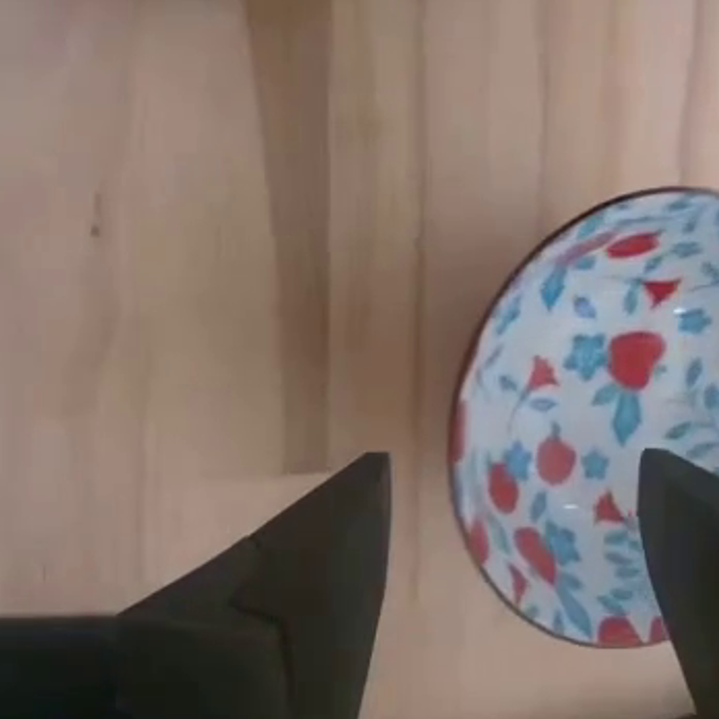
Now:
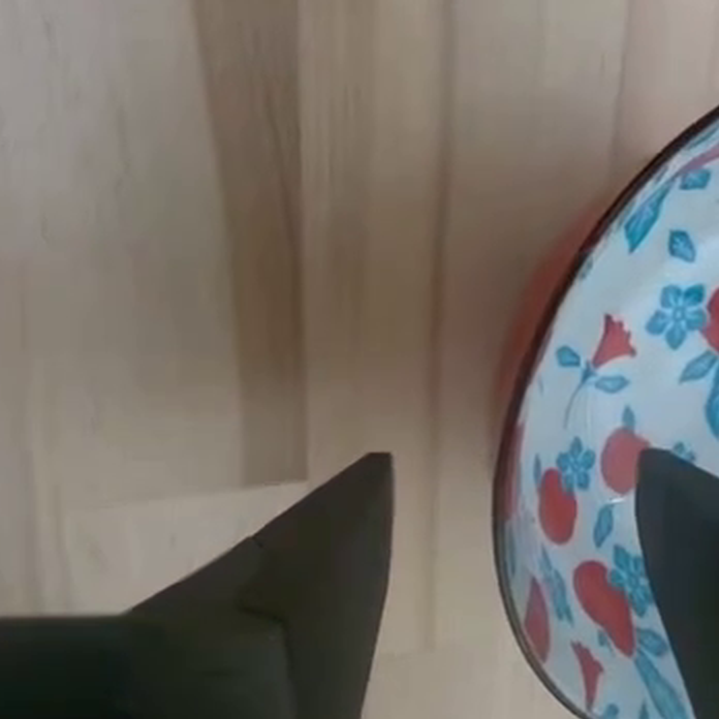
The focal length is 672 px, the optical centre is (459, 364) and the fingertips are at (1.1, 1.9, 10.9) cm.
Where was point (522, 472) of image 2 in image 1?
[477, 457]
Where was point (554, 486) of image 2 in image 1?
[501, 475]
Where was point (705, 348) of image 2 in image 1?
[609, 380]
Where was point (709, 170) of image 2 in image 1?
[592, 257]
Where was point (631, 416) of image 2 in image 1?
[557, 427]
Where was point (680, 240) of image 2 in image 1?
[582, 304]
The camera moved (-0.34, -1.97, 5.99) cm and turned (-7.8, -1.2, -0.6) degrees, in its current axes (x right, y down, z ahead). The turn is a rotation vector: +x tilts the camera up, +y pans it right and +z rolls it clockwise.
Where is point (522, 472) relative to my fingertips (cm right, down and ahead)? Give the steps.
Match in image 1: (477, 457)
Lens distortion: small
Corrected for the turn = (477, 457) rotated by (7.8, 1.2, 0.6) degrees = (490, 365)
Parallax in y = 365 - 472 = -107 px
Pixels from centre = 365 - 364 = 1 px
Depth = (focal length × move down - pixels from centre × move ahead) / parallax = (672 × (-1.97) - 1 × 5.99) / (-107) = (-1323.84 - 5.99) / (-107) = -1329.83 / (-107) = 12.4 cm
Right of the camera = (x - centre x) × depth / focal length = (522 - 459) × 12.4 / 672 = 1.2 cm
Down from the camera = (y - centre y) × depth / focal length = (472 - 364) × 12.4 / 672 = 2.0 cm
Offset = (right, down, depth) - fingertips = (1.2, 2.0, 12.4) - (1.1, 1.9, 10.9) = (0.1, 0.1, 1.5) cm
Is that point where the fingertips would close? maybe
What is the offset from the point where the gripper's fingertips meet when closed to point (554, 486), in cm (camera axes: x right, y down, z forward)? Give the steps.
Match in image 1: (501, 475)
Lens distortion: small
Corrected for the turn = (501, 475) rotated by (7.8, 1.2, 0.6) degrees = (514, 383)
Parallax in y = 383 - 486 = -103 px
Pixels from centre = 383 - 364 = 19 px
Depth = (focal length × move down - pixels from centre × move ahead) / parallax = (672 × (-1.97) - 19 × 5.99) / (-103) = (-1323.84 - 113.81) / (-103) = -1437.65 / (-103) = 14.0 cm
Right of the camera = (x - centre x) × depth / focal length = (554 - 459) × 14.0 / 672 = 2.0 cm
Down from the camera = (y - centre y) × depth / focal length = (486 - 364) × 14.0 / 672 = 2.5 cm
Offset = (right, down, depth) - fingertips = (2.0, 2.5, 14.0) - (1.1, 1.9, 10.9) = (0.9, 0.6, 3.1) cm
Is that point where the fingertips would close? no
